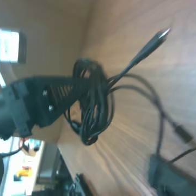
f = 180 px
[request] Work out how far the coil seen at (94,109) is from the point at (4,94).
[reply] It's about 10.8 centimetres.
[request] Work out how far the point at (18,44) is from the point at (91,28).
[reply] It's about 66.0 centimetres.
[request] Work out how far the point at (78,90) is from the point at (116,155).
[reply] It's about 24.7 centimetres.
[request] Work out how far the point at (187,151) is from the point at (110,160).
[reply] It's about 21.7 centimetres.
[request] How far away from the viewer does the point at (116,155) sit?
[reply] 42.4 centimetres.
